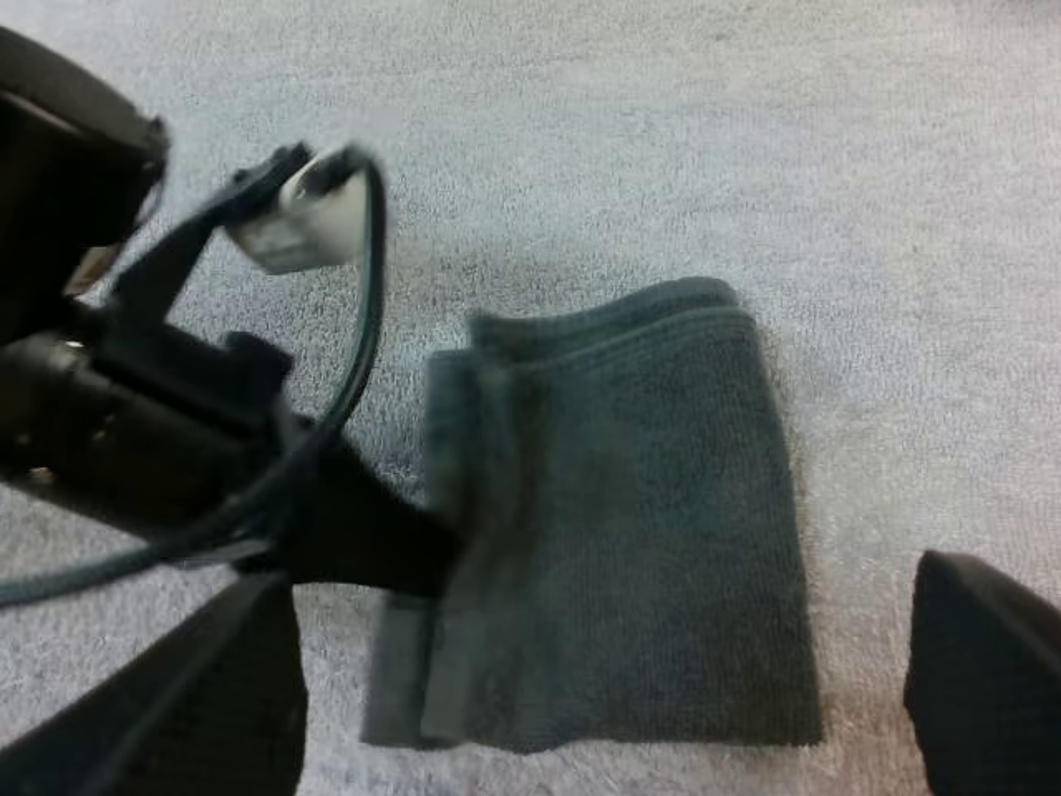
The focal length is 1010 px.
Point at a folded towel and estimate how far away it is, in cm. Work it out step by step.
Location: (647, 516)
Edges: (582, 310), (592, 738)
Size in the image = sqrt((592 - 582)**2 + (738 - 310)**2) = 428 px
Physical size ~ 16.1 cm
Depth = focal length * physical size / size in the image = 1010 * 16.1 / 428 = 38.0 cm
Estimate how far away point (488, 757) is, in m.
0.346
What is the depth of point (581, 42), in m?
0.450
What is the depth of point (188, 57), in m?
0.513
